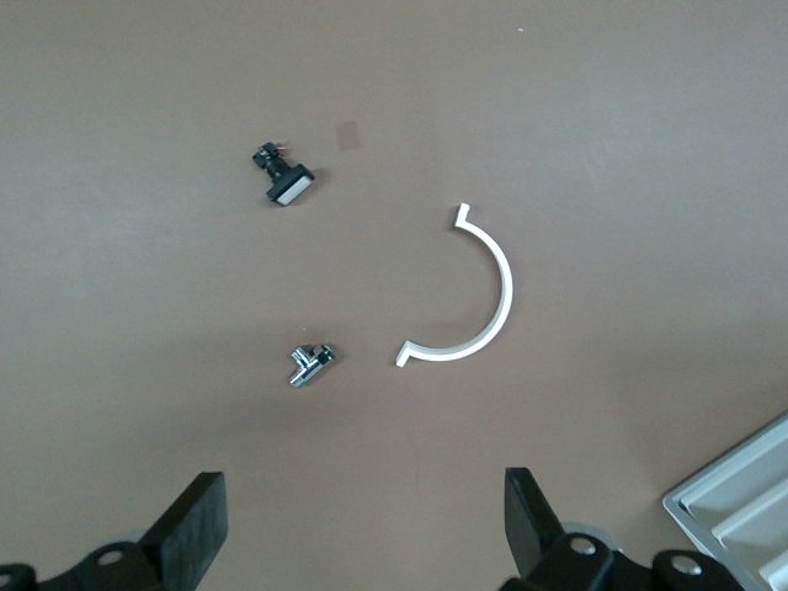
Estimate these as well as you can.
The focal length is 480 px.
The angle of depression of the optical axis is 82 deg.
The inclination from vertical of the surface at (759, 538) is 77 deg.
